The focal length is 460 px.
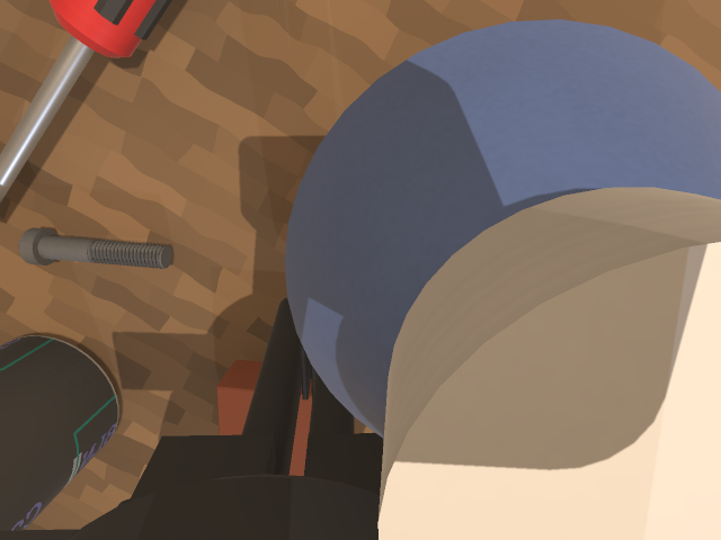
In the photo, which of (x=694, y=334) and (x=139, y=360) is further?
(x=139, y=360)

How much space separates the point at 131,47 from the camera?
0.419 ft

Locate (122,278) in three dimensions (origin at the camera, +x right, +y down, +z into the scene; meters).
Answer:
(-0.084, 0.003, 0.162)

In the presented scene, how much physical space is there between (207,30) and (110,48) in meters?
0.027

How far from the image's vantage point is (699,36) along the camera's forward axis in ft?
0.407

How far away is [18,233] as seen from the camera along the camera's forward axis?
161 mm

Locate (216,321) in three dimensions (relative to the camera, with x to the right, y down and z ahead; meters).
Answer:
(-0.051, 0.018, 0.164)

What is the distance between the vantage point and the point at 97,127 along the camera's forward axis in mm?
147

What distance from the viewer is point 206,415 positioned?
0.176m

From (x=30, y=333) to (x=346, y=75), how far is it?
0.150 meters

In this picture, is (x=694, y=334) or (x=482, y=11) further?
(x=482, y=11)

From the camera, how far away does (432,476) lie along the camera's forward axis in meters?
0.020

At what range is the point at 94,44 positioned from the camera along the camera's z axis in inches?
4.76

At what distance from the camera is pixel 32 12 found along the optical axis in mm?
138

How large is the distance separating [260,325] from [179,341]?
0.105 ft

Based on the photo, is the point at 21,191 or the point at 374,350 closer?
the point at 374,350

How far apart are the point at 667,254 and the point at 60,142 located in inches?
6.96
